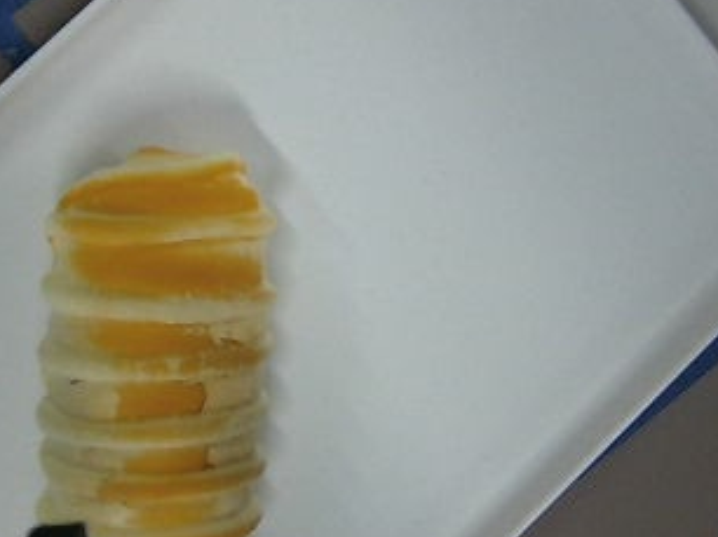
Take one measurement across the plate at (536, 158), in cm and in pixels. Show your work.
Actual size ≈ 22.2 cm
Opposite edges: (87, 9), (544, 510)
Size in the image = √((544 - 87)² + (510 - 9)²) = 678 px
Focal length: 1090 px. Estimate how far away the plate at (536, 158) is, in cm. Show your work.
Distance = focal length · actual size / size in the image = 1090 · 22.2 / 678 = 35.7 cm
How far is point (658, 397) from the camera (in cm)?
37.8
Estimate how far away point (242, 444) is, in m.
0.315
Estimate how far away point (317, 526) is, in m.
0.357
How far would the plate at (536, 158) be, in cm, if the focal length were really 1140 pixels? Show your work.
Distance = focal length · actual size / size in the image = 1140 · 22.2 / 678 = 37.3 cm
